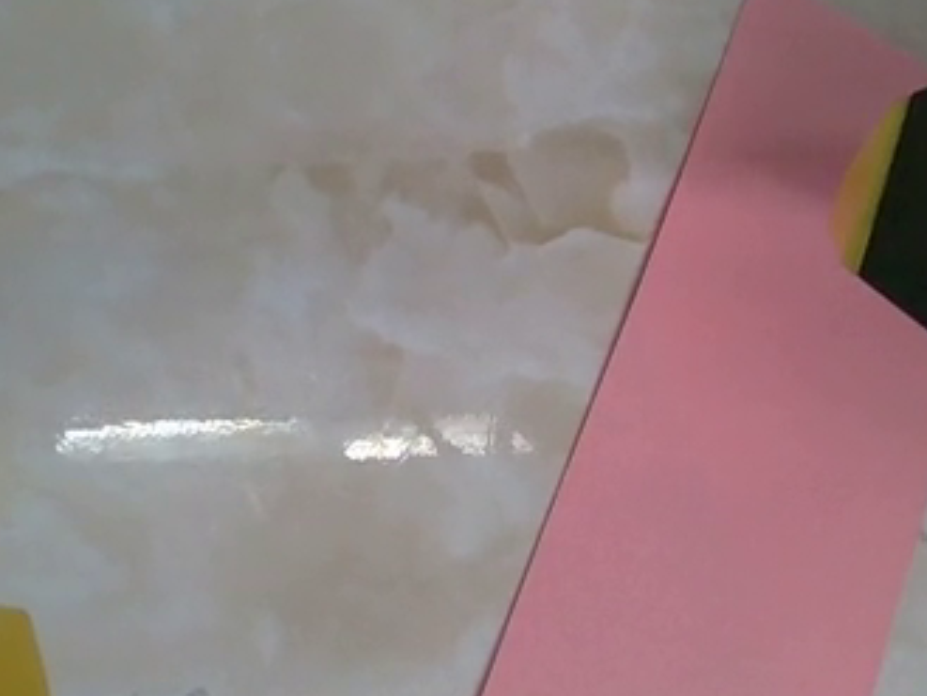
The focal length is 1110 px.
The paper located at (x=748, y=452) sits eighteen centimetres from the gripper's fingertips.
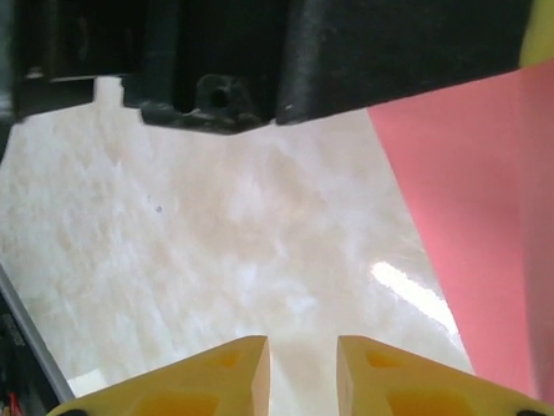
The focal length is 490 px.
The metal rail located at (x=10, y=294) sits forty centimetres from the gripper's fingertips.
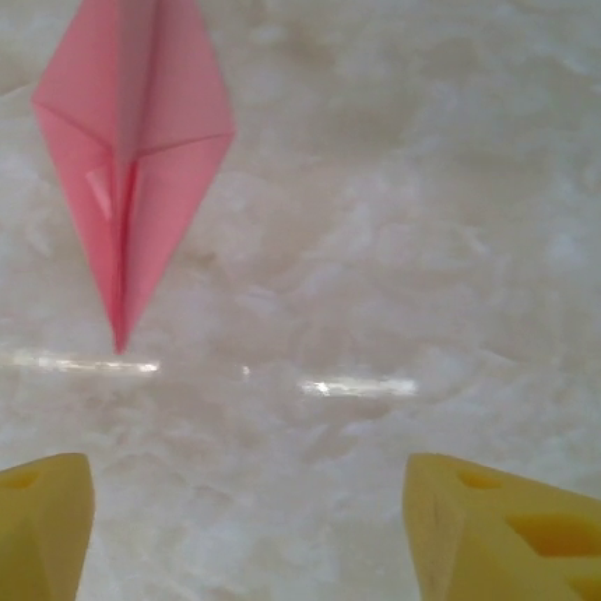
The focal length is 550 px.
The paper plane located at (x=134, y=168) sits twenty-two centimetres from the gripper's fingertips.
